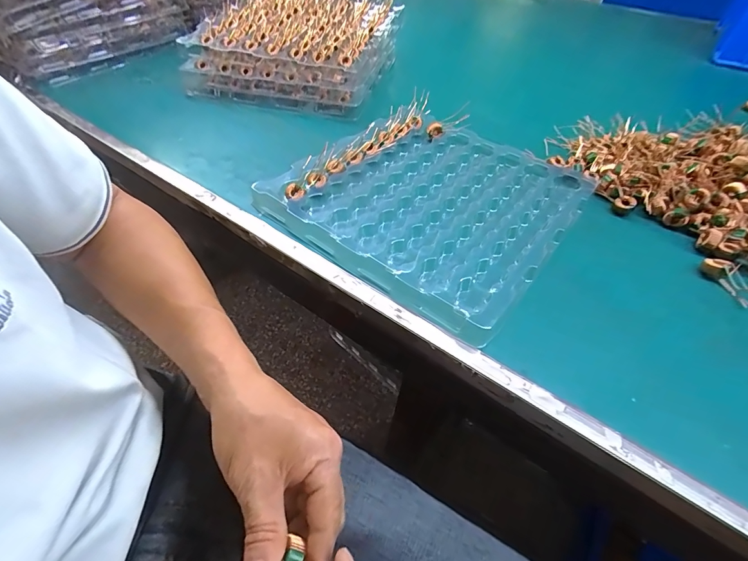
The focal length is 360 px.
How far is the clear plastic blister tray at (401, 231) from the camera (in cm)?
41.4
